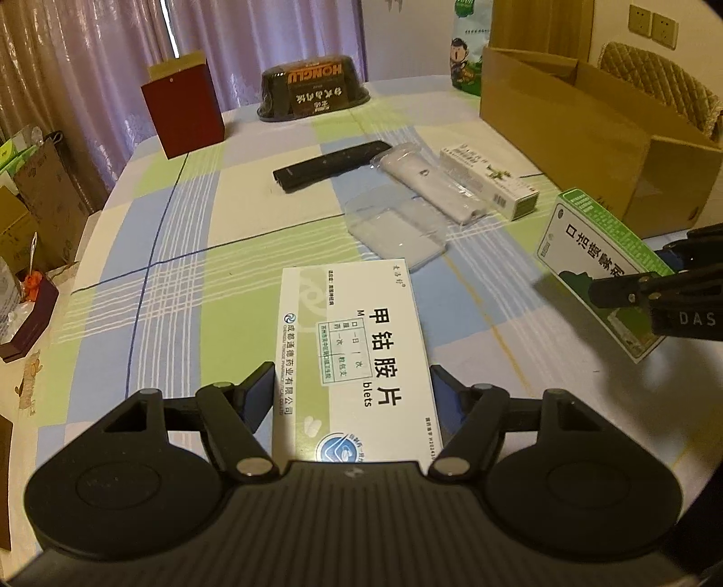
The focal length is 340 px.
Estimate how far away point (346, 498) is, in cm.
5.2
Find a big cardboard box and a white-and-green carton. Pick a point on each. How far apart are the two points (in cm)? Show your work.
Big cardboard box: pixel (591, 131), depth ≈ 25.5 cm
White-and-green carton: pixel (355, 398), depth ≈ 13.5 cm
Difference in the image plane ≈ 32.0 cm
Depth difference = 25.5 − 13.5 = 12.0 cm
Straight-line distance = √(difference in the image plane² + depth difference²) = √(32.0² + 12.0²) = 34.2 cm
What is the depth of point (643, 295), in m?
0.125
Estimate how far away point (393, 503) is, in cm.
5.1
